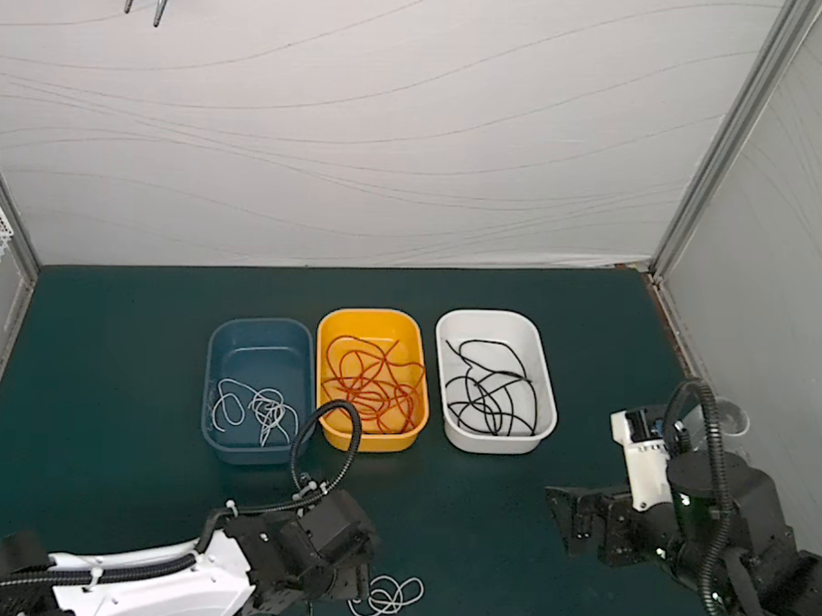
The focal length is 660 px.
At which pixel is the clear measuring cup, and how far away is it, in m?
(727, 410), 0.823 m
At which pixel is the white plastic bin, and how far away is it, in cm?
(498, 395), 104.8 cm
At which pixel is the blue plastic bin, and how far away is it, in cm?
(260, 374), 108.2 cm
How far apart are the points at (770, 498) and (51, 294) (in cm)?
111.1
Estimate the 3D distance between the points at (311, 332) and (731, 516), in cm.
67.1
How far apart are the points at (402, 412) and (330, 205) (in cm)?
38.5
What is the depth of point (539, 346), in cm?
104.3
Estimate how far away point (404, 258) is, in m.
1.25
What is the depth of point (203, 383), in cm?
99.5
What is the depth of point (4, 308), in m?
1.19
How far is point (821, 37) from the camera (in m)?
0.90
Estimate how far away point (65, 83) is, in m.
0.98
